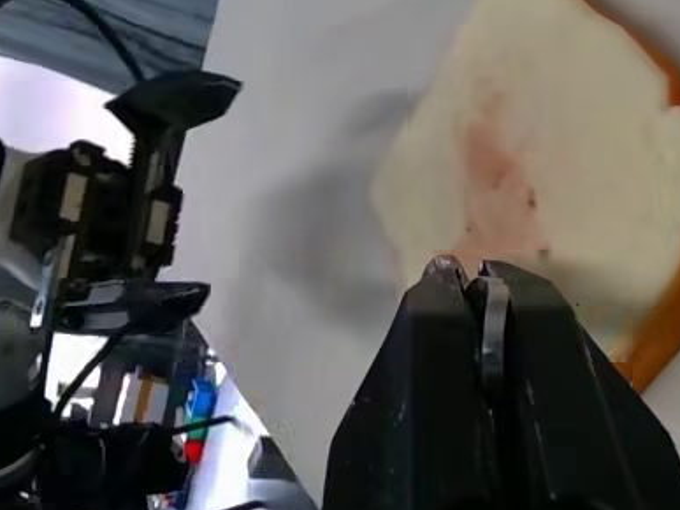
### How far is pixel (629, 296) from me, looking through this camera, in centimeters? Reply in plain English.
The depth of pixel (629, 296) is 15.1 cm.

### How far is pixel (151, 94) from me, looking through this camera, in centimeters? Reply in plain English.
The depth of pixel (151, 94) is 28.1 cm.

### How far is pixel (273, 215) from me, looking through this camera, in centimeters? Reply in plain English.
The depth of pixel (273, 215) is 42.8 cm.

